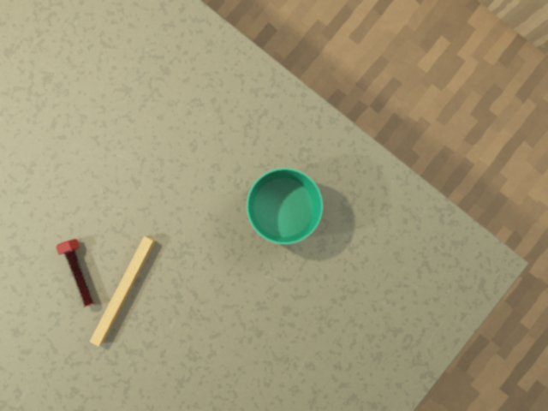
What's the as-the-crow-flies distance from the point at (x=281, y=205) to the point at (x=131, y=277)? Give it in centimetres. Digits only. 26.2
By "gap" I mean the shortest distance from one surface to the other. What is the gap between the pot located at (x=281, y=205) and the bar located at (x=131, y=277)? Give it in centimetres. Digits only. 15.8
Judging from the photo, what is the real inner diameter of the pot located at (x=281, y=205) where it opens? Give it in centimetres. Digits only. 10.9
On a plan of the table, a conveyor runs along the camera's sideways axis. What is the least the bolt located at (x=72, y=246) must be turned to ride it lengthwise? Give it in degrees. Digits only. 69
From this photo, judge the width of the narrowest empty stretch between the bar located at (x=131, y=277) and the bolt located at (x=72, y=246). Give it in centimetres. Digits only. 2.2
